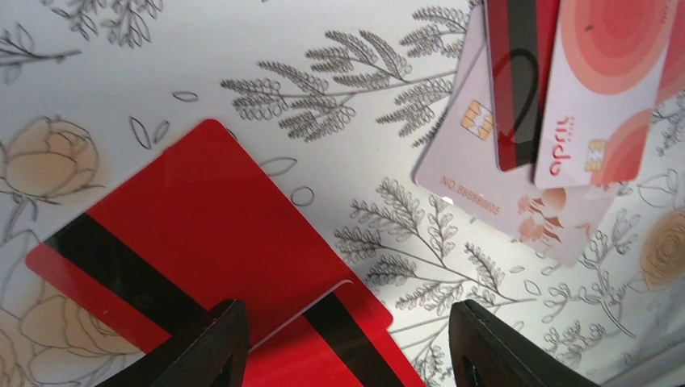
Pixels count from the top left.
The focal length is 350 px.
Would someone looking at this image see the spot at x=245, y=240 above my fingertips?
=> Yes.
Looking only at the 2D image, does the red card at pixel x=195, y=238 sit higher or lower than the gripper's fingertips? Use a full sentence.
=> In the 2D image, the red card at pixel x=195, y=238 appears higher than the gripper's fingertips.
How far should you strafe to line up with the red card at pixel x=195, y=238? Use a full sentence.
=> The left-right offset of the red card at pixel x=195, y=238 with respect to the end effector is 1.6 inches left.
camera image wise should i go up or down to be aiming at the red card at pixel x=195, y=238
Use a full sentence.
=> In the camera picture, the jaws need to travel toward the red card at pixel x=195, y=238 by going up.
